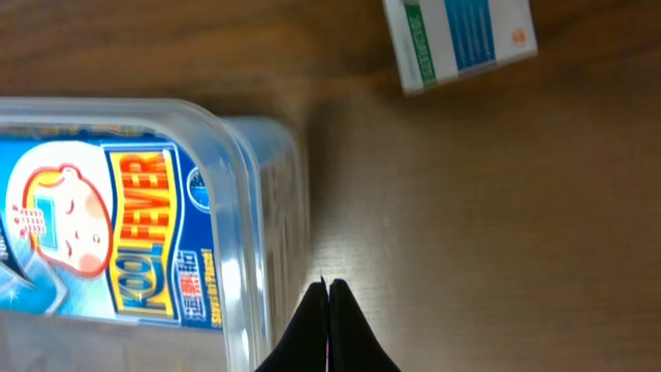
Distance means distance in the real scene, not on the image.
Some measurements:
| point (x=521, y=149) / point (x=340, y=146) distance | 3.4 inches |
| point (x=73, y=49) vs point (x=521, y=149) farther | Point (x=73, y=49) |
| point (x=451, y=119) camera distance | 6.3 inches |
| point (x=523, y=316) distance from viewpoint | 6.9 inches |
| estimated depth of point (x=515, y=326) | 7.0 inches |
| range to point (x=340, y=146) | 6.8 inches |
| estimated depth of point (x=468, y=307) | 7.1 inches |
